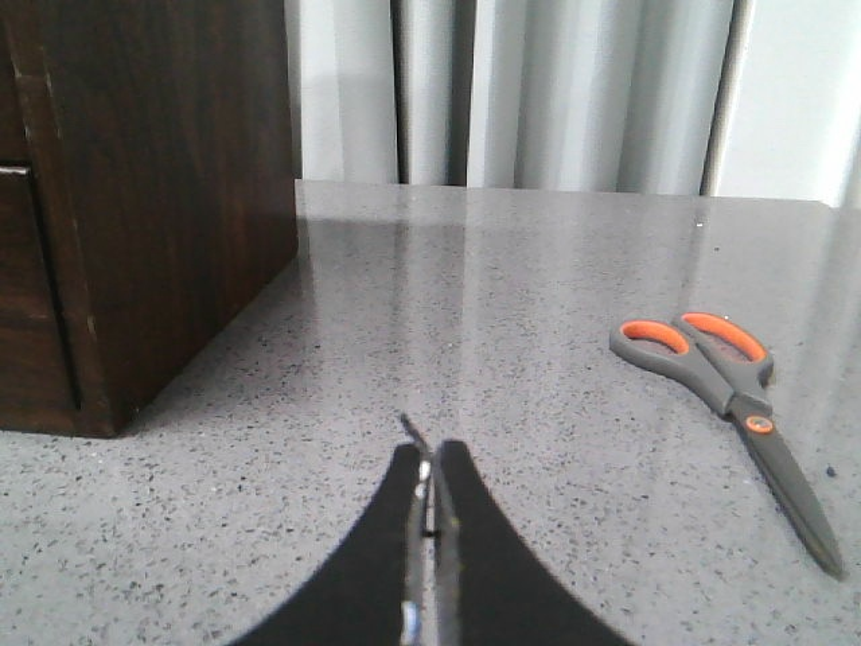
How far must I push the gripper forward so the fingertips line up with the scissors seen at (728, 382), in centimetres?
18.8 centimetres

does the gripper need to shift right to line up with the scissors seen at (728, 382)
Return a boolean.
true

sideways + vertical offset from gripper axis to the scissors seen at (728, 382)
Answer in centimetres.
right: 14.4 centimetres / down: 7.6 centimetres

